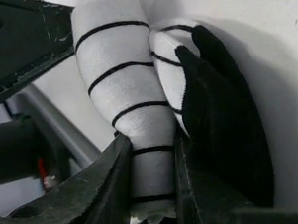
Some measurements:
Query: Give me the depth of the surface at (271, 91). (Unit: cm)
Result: around 10.2 centimeters
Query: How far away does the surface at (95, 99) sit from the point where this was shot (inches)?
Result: around 5.5 inches
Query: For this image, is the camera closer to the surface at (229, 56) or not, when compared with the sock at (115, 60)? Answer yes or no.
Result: yes
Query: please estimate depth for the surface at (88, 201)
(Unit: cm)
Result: around 8.3 centimeters
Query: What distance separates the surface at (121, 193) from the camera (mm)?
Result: around 89 millimeters
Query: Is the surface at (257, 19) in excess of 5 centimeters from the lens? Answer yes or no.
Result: yes
